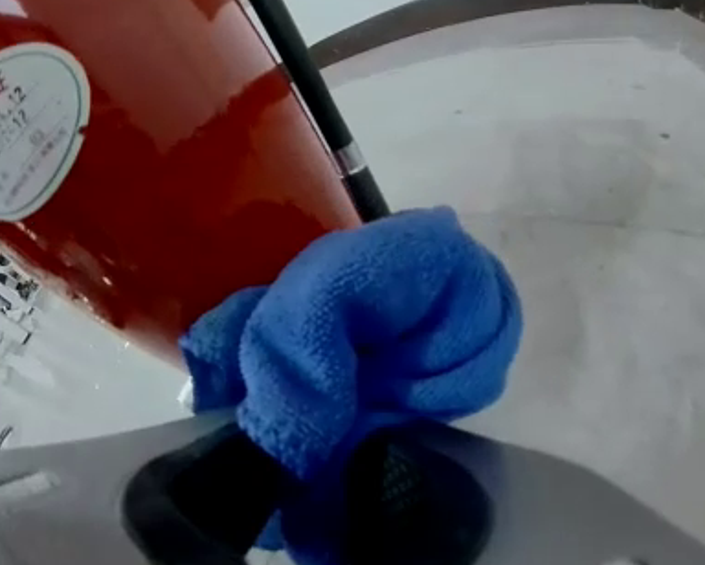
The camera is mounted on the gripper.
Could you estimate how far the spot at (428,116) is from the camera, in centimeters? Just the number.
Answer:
27.9
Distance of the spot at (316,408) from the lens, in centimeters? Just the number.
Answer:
7.7
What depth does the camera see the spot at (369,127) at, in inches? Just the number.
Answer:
12.8
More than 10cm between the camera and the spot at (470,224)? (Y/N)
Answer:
Y
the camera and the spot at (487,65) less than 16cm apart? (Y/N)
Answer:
N
